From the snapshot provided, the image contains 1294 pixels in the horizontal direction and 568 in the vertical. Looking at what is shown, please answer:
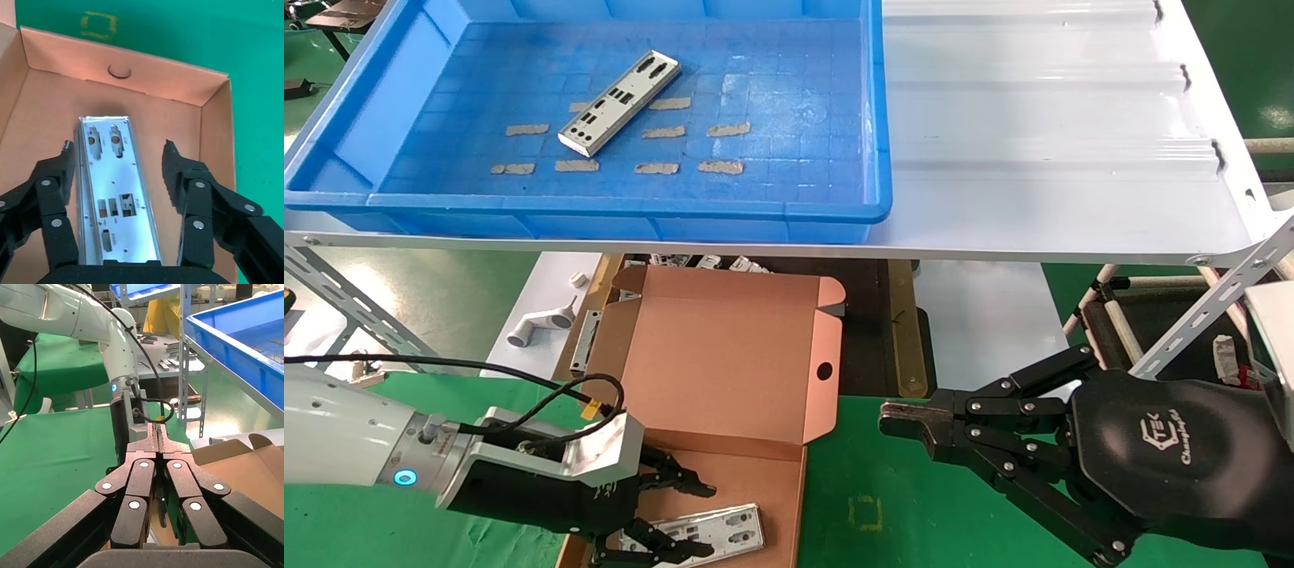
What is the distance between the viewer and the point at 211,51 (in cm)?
29.9

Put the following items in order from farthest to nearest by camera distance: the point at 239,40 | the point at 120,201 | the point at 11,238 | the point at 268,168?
the point at 239,40 → the point at 268,168 → the point at 120,201 → the point at 11,238

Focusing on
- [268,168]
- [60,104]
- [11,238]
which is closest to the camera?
[11,238]

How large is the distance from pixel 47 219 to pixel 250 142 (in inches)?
8.81

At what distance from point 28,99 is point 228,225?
0.180 metres

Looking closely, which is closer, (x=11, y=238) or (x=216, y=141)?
(x=11, y=238)

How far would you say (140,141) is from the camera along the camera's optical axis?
228 mm

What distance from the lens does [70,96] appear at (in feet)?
0.726

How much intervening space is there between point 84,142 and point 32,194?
0.254 feet

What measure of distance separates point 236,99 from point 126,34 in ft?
0.440

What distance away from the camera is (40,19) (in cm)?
25.6

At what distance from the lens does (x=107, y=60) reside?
20.5 cm

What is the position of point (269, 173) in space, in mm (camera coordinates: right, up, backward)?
(117, -30, -257)

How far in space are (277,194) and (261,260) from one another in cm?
17.2

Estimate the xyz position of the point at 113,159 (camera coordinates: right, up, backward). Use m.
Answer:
(-0.021, -0.013, -0.185)

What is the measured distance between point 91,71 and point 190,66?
0.269 feet

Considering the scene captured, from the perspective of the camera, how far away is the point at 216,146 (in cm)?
21.9

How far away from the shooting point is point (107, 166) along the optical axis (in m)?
0.181

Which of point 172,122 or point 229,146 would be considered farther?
point 172,122

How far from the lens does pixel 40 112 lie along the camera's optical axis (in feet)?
0.686

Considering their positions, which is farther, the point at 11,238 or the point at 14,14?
the point at 14,14

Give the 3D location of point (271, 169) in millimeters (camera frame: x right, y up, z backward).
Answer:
(120, -25, -259)

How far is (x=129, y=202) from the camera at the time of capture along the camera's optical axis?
0.570ft
